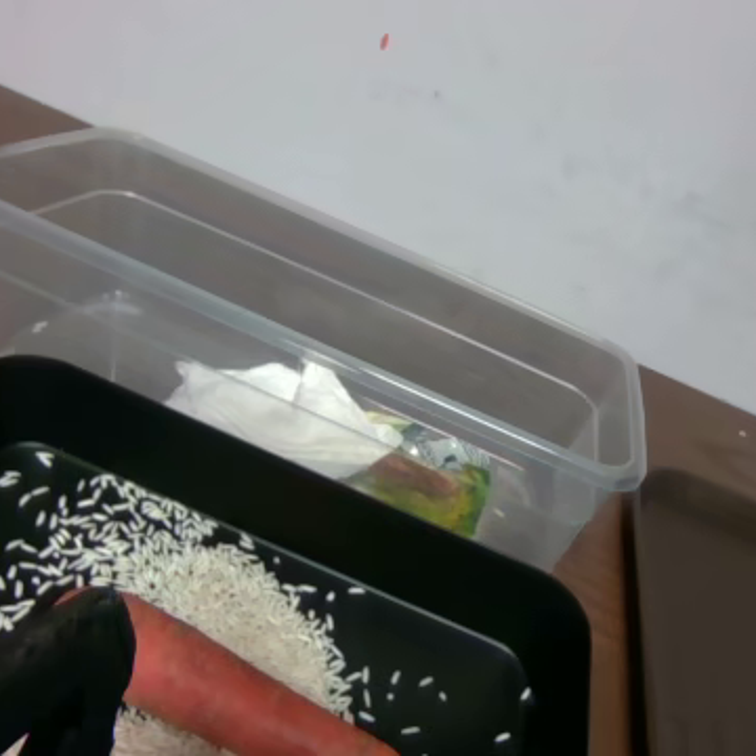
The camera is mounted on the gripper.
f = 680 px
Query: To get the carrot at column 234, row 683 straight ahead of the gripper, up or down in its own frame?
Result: Go down.
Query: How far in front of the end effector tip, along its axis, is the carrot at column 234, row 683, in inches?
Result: Roughly 3.2in ahead of the tips.
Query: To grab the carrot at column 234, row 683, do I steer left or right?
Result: Left, as far as I can tell.
